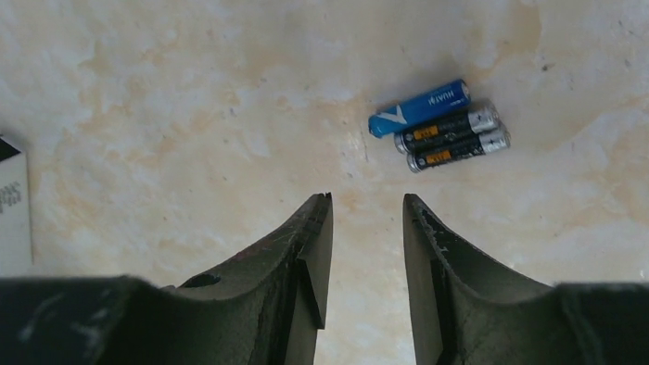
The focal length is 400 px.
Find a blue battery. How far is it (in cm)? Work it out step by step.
Pixel: (445, 98)
Edge pixels: (369, 128), (468, 90)
Size in the image = √((468 − 369)² + (128 − 90)²) = 106 px
True size ≈ 4.4 cm
Distance from the camera = focal length × true size / size in the image = 400 × 4.4 / 106 = 16.6 cm
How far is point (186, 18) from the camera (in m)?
0.18
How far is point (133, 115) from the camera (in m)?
0.22
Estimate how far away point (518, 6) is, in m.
0.14
